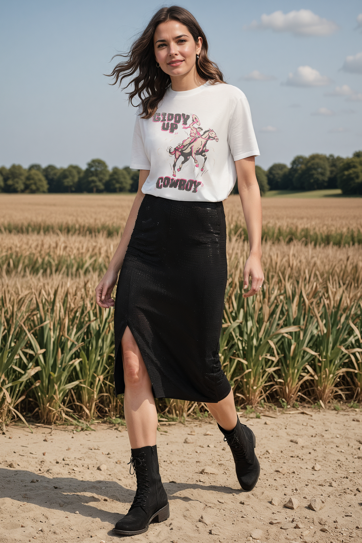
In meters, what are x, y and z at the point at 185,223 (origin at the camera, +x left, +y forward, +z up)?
(-0.02, 1.96, 0.19)

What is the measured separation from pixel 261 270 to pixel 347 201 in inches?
1997

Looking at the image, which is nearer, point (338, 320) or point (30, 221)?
point (338, 320)

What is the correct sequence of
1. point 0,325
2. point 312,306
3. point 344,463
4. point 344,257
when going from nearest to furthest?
point 344,463
point 0,325
point 312,306
point 344,257

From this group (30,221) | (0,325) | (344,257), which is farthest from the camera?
(30,221)

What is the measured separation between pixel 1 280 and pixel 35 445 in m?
2.56

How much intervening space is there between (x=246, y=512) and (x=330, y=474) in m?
0.65

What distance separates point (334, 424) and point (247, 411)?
599 millimetres

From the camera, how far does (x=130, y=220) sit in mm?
2209

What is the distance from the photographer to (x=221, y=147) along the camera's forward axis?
6.60 feet

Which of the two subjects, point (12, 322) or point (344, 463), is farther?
point (12, 322)

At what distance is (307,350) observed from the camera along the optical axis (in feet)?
11.6

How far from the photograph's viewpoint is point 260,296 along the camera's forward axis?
13.0ft

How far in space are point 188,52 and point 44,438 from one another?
233 cm

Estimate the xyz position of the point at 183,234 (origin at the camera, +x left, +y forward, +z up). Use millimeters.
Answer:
(-12, 1969, 151)

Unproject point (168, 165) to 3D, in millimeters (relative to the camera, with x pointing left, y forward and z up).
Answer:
(50, 1995, 438)

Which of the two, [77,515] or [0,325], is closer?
[77,515]

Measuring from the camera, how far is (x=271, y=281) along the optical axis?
467 cm

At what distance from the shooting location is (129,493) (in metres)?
2.37

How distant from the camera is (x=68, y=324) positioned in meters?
3.53

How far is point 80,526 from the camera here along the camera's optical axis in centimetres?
201

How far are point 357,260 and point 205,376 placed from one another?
5.33 meters

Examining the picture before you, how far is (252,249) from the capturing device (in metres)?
2.07
